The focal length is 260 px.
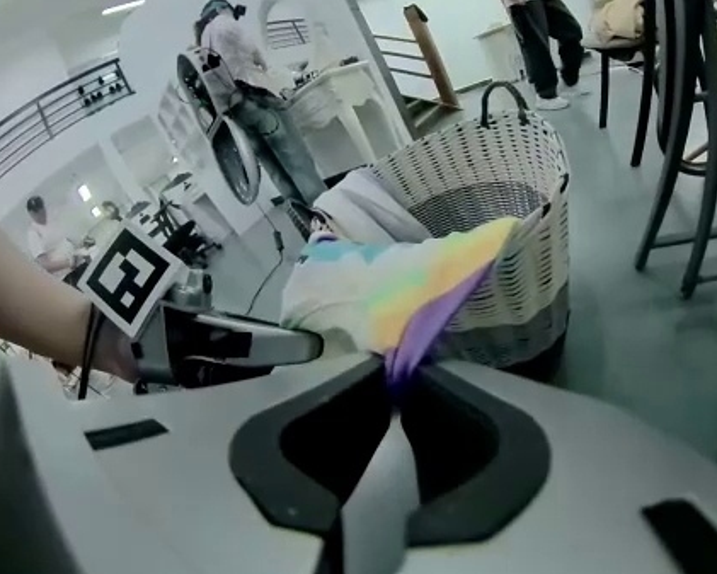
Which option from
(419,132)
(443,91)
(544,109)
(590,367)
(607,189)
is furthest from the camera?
(443,91)

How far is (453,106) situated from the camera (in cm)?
220.6

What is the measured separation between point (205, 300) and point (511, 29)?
3.73 m

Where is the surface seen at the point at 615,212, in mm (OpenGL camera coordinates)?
(697, 167, -471)

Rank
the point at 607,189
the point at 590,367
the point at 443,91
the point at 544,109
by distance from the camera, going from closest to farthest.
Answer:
the point at 590,367
the point at 607,189
the point at 544,109
the point at 443,91

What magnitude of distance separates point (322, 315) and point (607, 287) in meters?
0.58

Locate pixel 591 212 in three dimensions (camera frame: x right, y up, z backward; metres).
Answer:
(0.653, 0.180, -0.522)

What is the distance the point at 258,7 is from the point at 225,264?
1.99 meters

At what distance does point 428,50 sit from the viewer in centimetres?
185.2

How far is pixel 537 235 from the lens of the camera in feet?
0.51

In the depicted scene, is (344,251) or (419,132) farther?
(419,132)

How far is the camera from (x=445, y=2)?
1943 millimetres

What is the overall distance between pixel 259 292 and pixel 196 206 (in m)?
1.98

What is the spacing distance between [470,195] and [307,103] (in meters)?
1.17

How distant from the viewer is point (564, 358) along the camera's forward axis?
39.0 cm

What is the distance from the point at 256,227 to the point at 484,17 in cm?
386.9

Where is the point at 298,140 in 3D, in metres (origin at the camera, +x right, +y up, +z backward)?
(-0.334, 0.739, -1.193)

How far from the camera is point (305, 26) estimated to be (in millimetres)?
1117

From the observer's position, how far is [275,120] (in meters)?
1.07

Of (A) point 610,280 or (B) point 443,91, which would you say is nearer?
(A) point 610,280

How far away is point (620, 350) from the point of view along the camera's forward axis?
325mm

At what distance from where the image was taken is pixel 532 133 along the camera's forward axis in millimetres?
260

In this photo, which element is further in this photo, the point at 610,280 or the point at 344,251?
the point at 610,280
